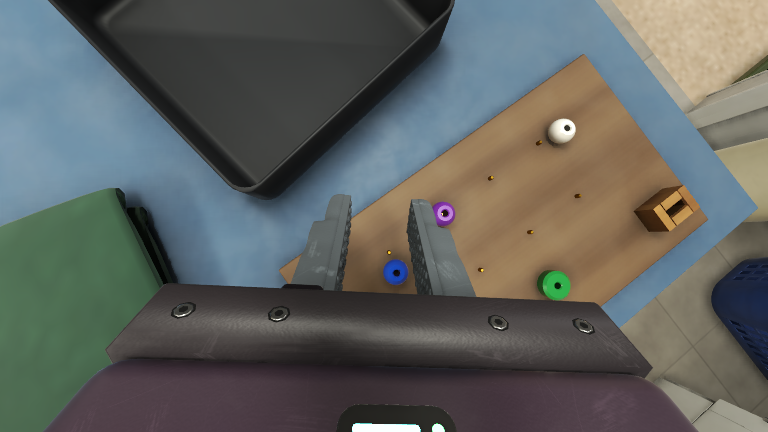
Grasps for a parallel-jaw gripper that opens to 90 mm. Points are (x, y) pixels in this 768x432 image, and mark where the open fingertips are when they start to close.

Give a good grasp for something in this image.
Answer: [[542, 113], [567, 155]]

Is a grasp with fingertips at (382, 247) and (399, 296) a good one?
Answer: Yes

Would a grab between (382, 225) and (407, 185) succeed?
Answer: No

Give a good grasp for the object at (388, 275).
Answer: [[370, 272], [418, 268]]

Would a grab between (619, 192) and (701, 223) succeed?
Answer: Yes

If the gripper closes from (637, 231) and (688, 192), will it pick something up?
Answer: Yes

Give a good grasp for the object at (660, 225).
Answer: [[644, 187], [677, 231]]

